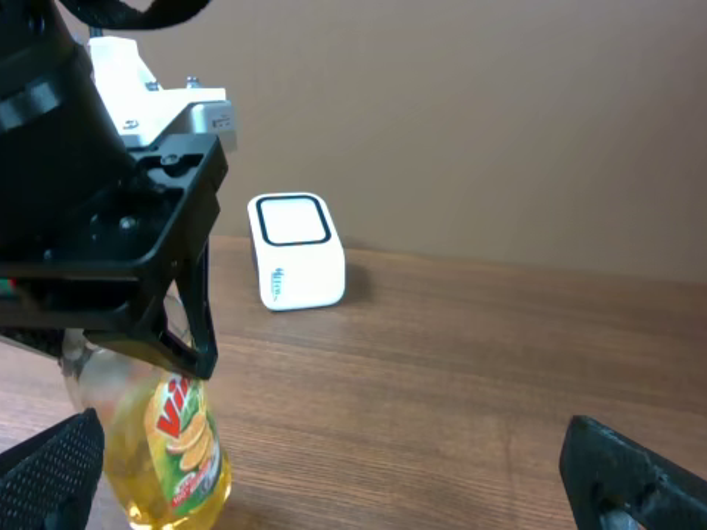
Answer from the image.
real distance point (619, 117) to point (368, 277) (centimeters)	32.8
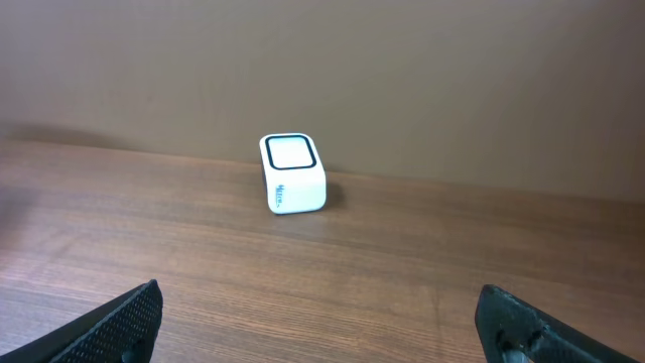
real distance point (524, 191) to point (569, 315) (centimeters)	31.0
